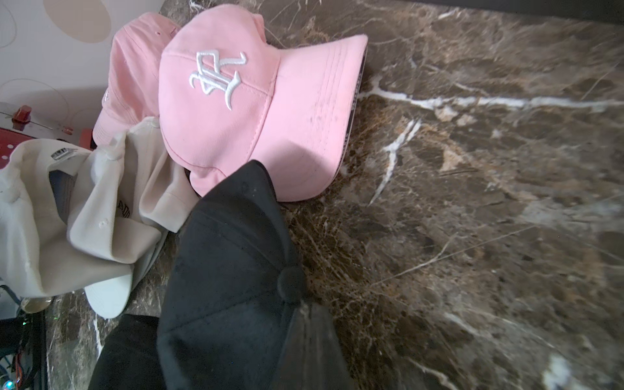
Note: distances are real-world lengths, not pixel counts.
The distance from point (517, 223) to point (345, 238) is 10.7 cm.
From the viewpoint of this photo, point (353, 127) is 19.6 cm away.
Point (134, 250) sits 23.3 cm from the camera.
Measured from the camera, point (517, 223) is 12.9 cm away.
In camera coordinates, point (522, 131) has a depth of 13.7 cm.
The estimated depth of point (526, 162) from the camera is 13.3 cm.
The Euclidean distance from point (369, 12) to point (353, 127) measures 11.7 cm.
